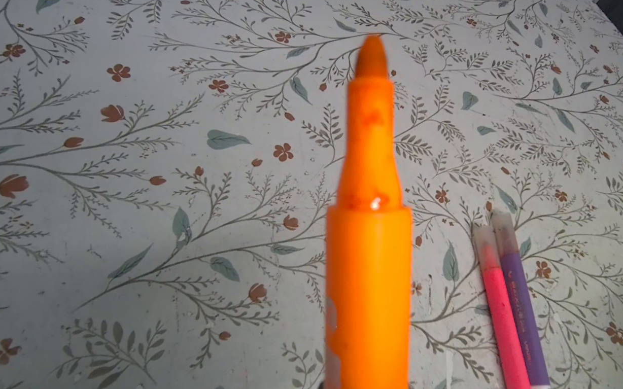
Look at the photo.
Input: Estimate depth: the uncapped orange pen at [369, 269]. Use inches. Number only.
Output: 2.1
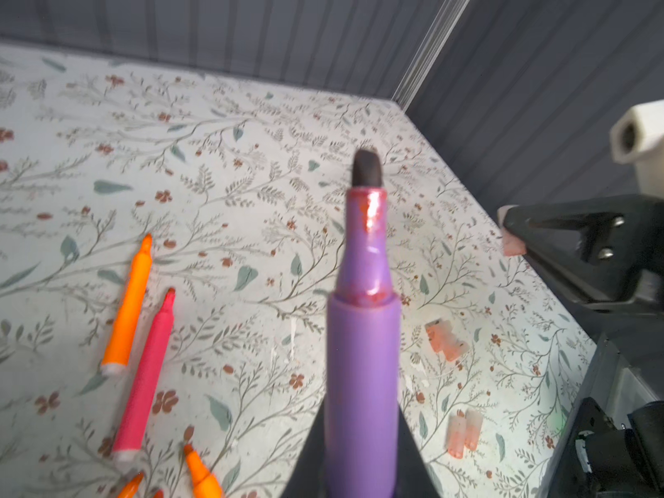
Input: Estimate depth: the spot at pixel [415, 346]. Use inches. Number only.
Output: 13.6
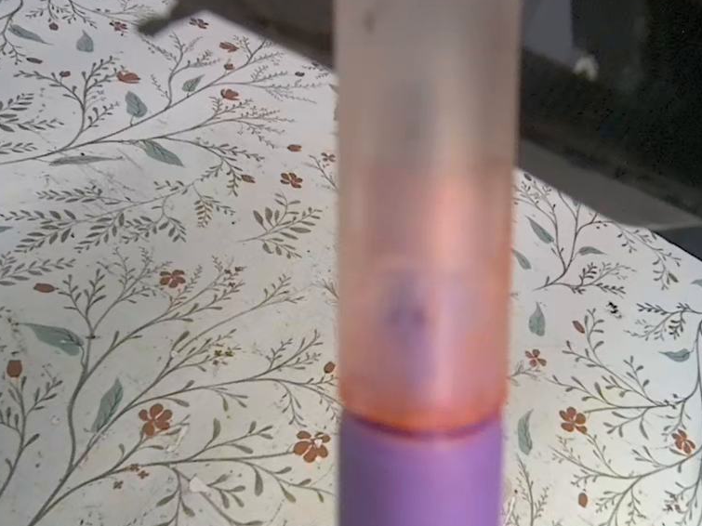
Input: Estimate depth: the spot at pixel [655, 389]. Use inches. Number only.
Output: 15.8
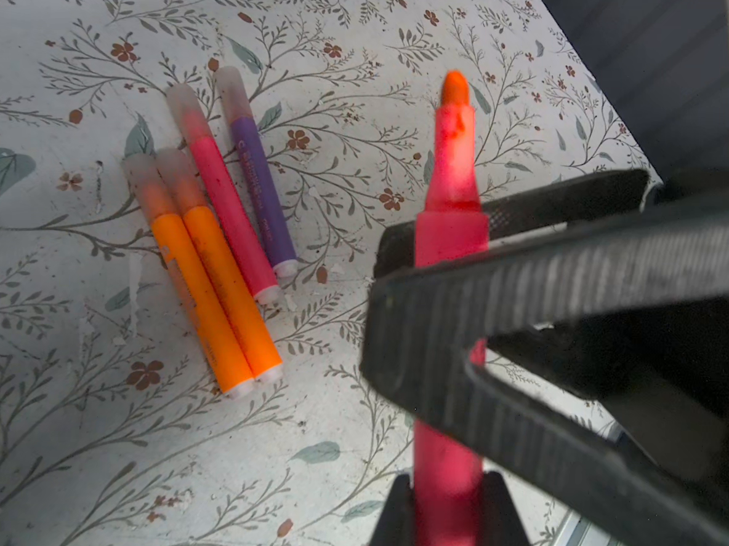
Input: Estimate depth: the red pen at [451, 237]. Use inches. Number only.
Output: 2.9
